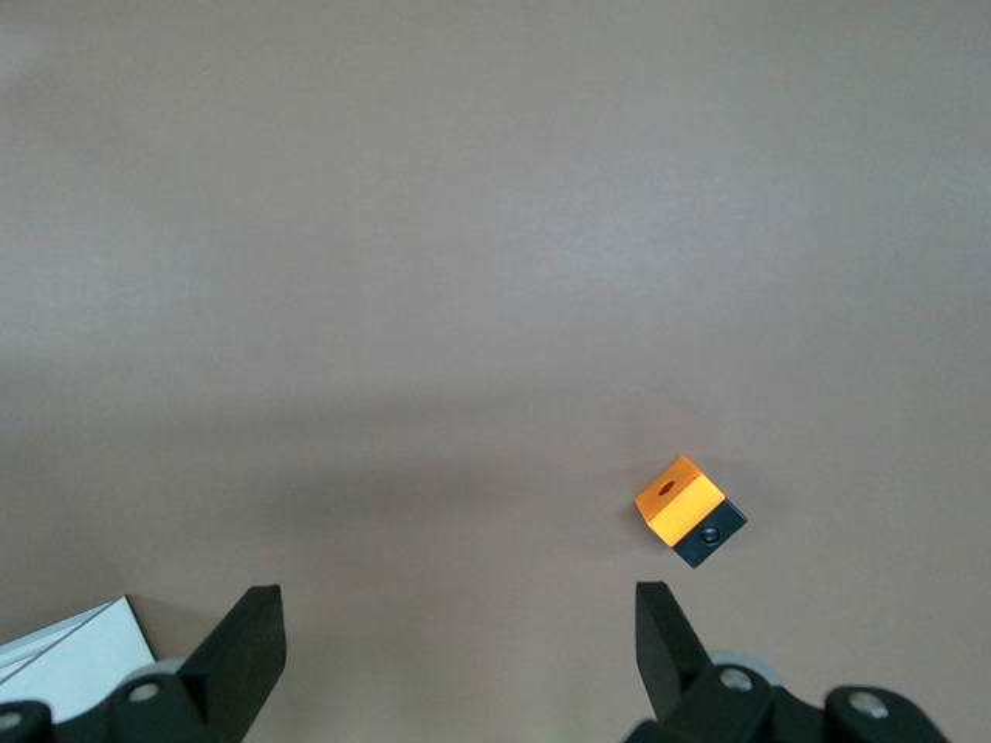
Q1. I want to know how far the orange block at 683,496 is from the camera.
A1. 56.6 centimetres

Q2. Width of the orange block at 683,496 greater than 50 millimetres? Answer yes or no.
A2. Yes

